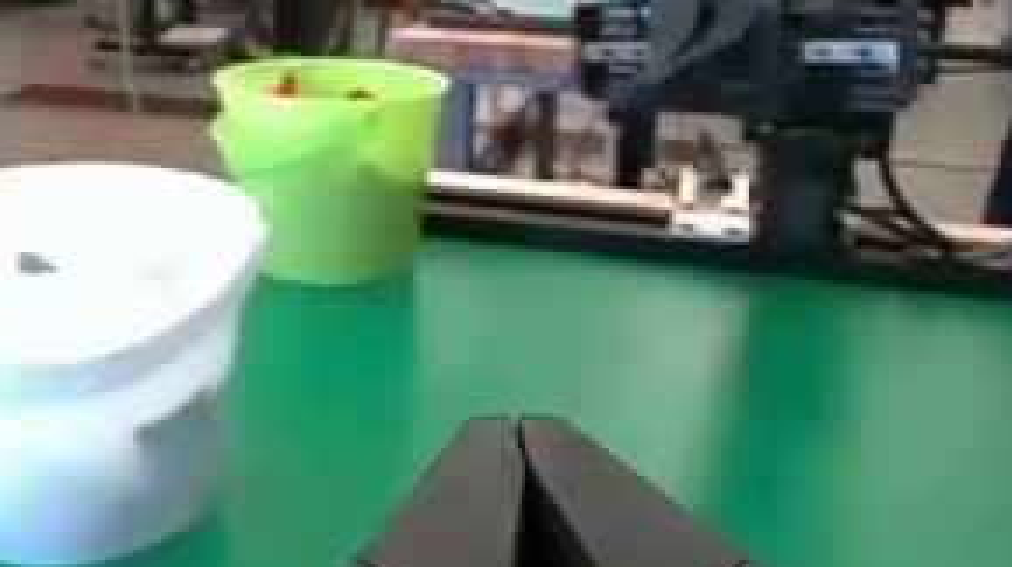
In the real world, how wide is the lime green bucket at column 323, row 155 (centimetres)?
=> 12.1 cm or so.
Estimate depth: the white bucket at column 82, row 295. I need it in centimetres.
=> The white bucket at column 82, row 295 sits about 37.2 cm away.
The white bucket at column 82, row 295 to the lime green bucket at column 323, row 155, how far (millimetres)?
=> About 297 mm apart.
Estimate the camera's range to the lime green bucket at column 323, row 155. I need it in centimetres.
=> About 65.4 cm.
